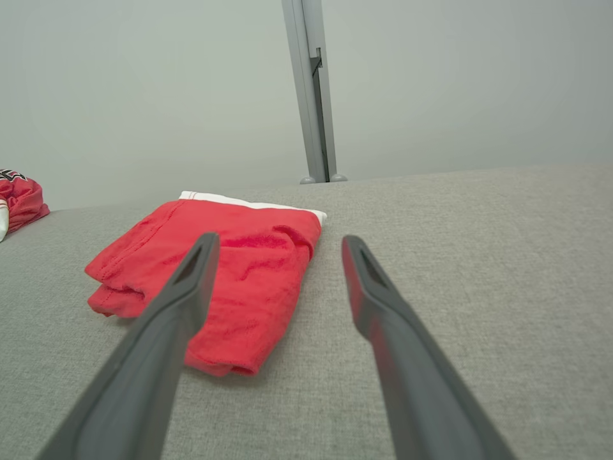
[INFO] farther of the spot at [340, 217] and the spot at [340, 52]: the spot at [340, 52]
[INFO] measured distance the spot at [582, 432] to the spot at [194, 271]: 18.6 centimetres
[INFO] 3D distance between the spot at [571, 403] and the spot at [340, 217]: 21.5 centimetres
[INFO] distance camera to the spot at [571, 403]: 15.4 centimetres
[INFO] farthest of the spot at [0, 245] and the spot at [582, 432]: the spot at [0, 245]
[INFO] distance from camera to the spot at [194, 271]: 8.6 centimetres
